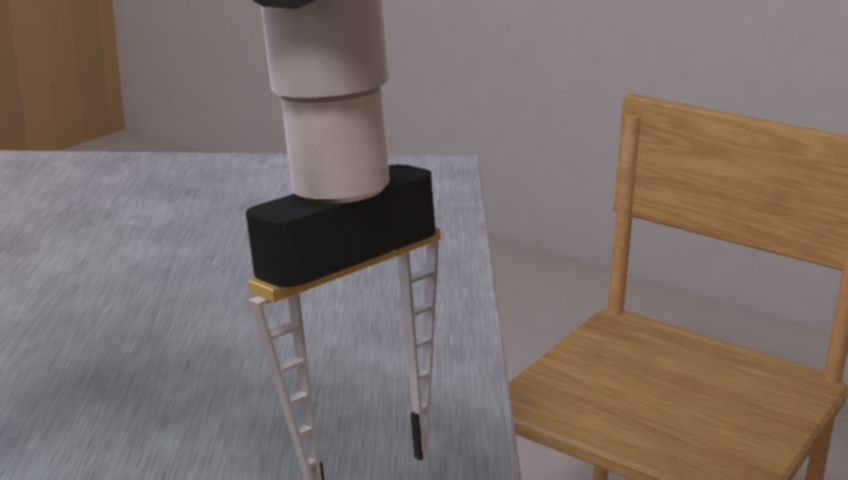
Of pixel column 523, row 335 and pixel column 109, row 401, the one with the larger depth is pixel column 523, row 335.
Of pixel column 776, row 315 and pixel column 93, row 178, the one with the larger depth is pixel column 776, row 315.
Of pixel column 318, row 175 and pixel column 296, row 381, the one with the larger depth is pixel column 296, row 381.
